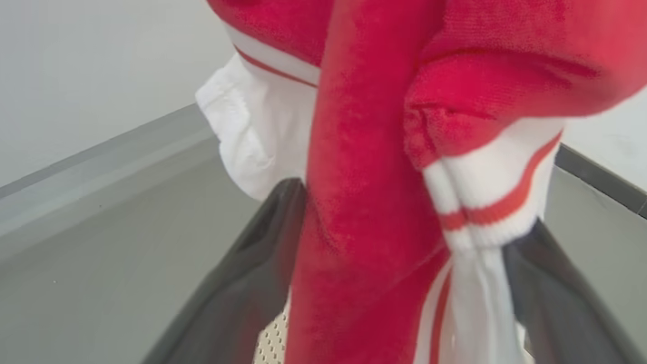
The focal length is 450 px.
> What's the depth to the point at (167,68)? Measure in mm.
Approx. 783 mm.
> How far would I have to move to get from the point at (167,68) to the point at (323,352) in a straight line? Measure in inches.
Approx. 29.3 in.
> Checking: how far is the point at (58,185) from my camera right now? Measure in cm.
Approx. 77.9 cm.
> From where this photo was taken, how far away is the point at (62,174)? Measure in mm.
Approx. 777 mm.
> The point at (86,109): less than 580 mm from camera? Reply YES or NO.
NO.
